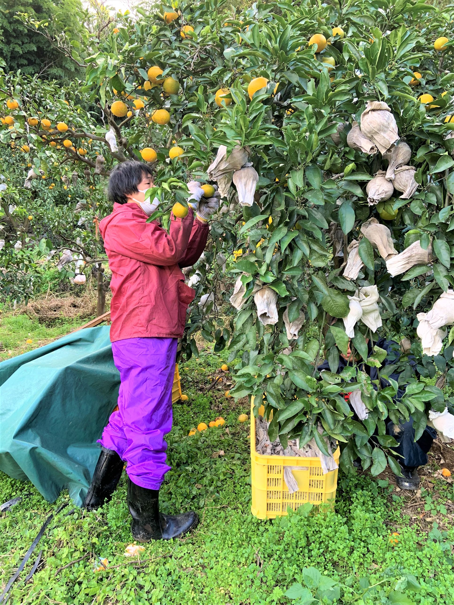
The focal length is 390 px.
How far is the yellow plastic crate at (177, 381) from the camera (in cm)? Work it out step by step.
Edge pixels: (176, 363), (176, 402)
True size ≈ 30.0 cm
Size in pixels = 402 - 363 = 39 px
Distance from the camera = focal length · true size / size in pixels = 390 · 30.0 / 39 = 300.0 cm
